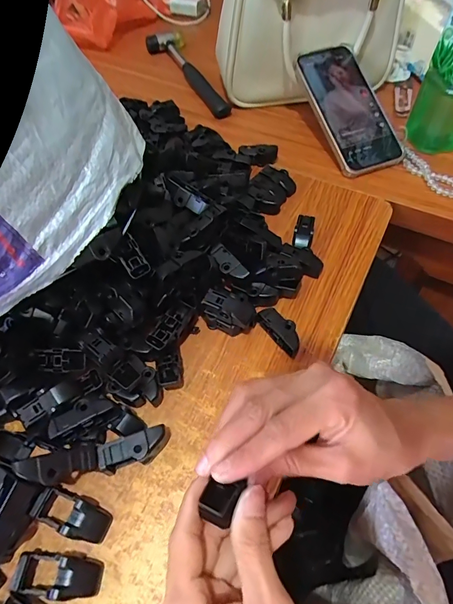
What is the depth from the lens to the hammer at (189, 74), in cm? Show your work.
Opposite edges: (150, 35), (230, 113)
Physical size across the view ≈ 17.1 cm
Apparent size = √((230 − 150)² + (113 − 35)²) = 112 px
Focal length ≈ 380 px
Distance = focal length × physical size ÷ apparent size = 380 × 17.1 ÷ 112 = 58.0 cm
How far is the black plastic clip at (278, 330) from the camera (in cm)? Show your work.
Opposite edges: (258, 311), (297, 354)
Physical size across the view ≈ 5.0 cm
Apparent size = √((297 − 258)² + (354 − 311)²) = 58 px
Distance = focal length × physical size ÷ apparent size = 380 × 5.0 ÷ 58 = 32.8 cm
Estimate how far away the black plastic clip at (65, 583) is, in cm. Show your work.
Opposite edges: (12, 575), (102, 577)
Physical size across the view ≈ 5.6 cm
Apparent size = √((102 − 12)² + (577 − 575)²) = 90 px
Distance = focal length × physical size ÷ apparent size = 380 × 5.6 ÷ 90 = 23.6 cm
